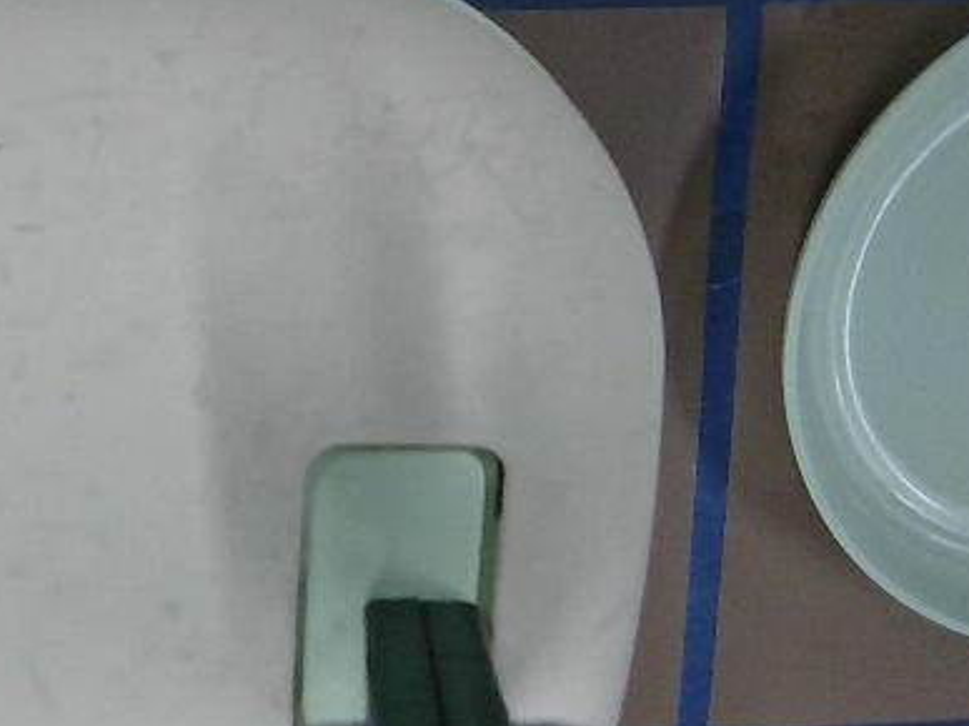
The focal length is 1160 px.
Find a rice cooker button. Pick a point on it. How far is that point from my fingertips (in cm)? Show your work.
Where the fingertips would meet: at (419, 682), depth ≈ 16.0 cm
Rice cooker button: at (389, 519), depth ≈ 14.9 cm
Ahead = object depth − fingertip depth = 14.9 − 16.0 = -1.1 cm
Right of the fingertips ≈ -0.5 cm
Down from the fingertips ≈ -2.5 cm
Distance = √(ahead² + right² + down²) = √((-1.1)² + (-0.5)² + (-2.5)²) = 2.8 cm
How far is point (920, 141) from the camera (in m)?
0.311
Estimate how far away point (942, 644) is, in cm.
36.4
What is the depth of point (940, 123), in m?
0.311
